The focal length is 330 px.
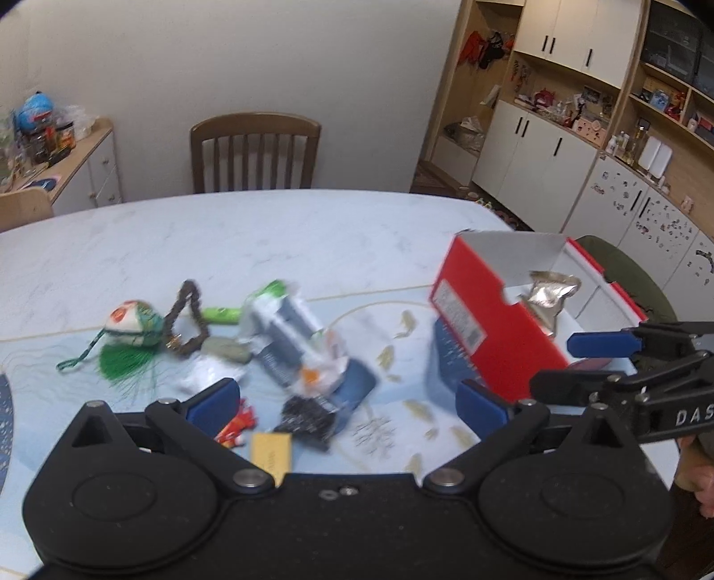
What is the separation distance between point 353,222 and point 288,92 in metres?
0.796

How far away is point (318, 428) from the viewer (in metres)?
0.259

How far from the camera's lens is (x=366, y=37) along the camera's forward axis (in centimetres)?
93.4

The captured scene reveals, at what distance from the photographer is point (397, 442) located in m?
0.294

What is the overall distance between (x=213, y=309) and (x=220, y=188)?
90.5cm

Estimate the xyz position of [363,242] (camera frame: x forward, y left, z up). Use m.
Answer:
(0.525, -0.021, 0.099)

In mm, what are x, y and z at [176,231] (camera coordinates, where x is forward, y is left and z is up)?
(465, 272, 116)

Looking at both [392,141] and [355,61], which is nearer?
[355,61]

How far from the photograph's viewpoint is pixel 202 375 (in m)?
0.284

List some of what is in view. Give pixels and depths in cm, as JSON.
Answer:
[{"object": "round white-and-green tasselled ornament", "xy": [134, 324], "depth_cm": 27.9}]

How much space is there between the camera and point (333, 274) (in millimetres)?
454

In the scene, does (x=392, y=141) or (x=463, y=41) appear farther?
(x=463, y=41)

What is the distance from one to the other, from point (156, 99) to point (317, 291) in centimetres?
99.6

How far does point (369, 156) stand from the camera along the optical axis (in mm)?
1322

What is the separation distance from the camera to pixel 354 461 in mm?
273

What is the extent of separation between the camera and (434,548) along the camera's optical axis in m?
0.041

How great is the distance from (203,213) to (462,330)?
17.56 inches

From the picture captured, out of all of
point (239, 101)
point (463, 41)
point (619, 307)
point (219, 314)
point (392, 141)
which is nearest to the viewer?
point (219, 314)
